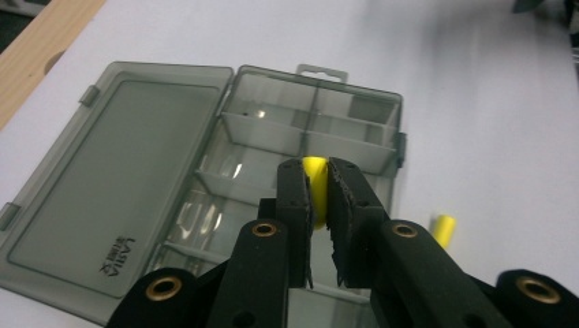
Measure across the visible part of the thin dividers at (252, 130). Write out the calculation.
Physical size ~ 5.9 cm
Opposite edges: (225, 124), (300, 142)
Apparent size = sqrt((300 - 225)**2 + (142 - 124)**2) = 77 px
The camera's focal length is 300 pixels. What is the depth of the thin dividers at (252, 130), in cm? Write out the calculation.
Distance = focal length * physical size / apparent size = 300 * 5.9 / 77 = 23.0 cm
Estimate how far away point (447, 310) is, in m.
0.049
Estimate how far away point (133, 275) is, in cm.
19.6
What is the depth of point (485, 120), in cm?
26.1
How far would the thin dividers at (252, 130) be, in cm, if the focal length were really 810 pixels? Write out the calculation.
Distance = focal length * physical size / apparent size = 810 * 5.9 / 77 = 62.1 cm
